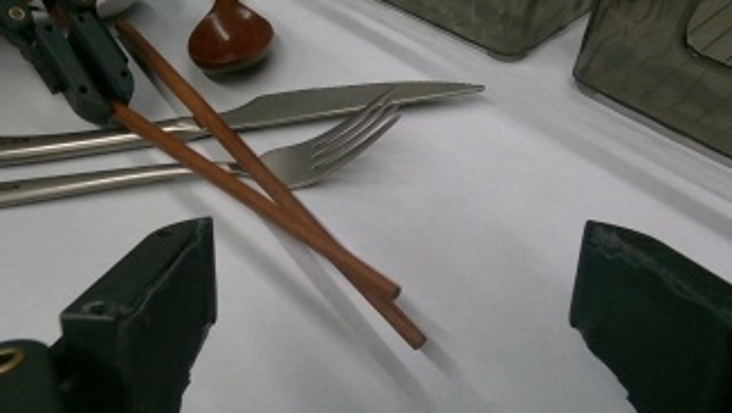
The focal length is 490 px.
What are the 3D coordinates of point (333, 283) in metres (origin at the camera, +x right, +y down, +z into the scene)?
(-0.011, 0.025, 0.155)

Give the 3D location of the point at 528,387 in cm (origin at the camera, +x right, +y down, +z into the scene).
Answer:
(4.3, 4.8, 13.1)

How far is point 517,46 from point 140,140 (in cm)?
16.7

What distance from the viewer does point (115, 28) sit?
0.264 meters

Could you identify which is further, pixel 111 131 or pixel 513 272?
pixel 111 131

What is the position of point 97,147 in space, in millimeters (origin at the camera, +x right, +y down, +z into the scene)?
(-112, -25, 199)

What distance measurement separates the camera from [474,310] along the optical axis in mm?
146

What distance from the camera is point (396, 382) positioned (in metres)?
0.133

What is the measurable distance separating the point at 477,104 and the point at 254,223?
104 millimetres

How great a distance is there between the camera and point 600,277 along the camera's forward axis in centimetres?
8.8

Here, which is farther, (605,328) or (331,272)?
(331,272)

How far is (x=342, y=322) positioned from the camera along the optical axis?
0.146 metres

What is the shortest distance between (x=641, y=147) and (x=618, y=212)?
35 mm

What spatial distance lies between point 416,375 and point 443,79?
134 millimetres

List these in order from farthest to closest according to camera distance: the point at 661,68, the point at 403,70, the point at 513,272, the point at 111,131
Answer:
the point at 403,70, the point at 111,131, the point at 661,68, the point at 513,272

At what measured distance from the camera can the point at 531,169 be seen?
18.0cm

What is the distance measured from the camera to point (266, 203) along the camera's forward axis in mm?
172

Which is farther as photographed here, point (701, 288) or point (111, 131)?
point (111, 131)

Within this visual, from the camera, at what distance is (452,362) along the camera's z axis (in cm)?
13.6

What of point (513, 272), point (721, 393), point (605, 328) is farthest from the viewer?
point (513, 272)

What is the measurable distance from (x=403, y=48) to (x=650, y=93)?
0.107 meters

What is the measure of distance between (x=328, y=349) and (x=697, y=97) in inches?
5.88

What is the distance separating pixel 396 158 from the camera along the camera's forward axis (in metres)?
0.189
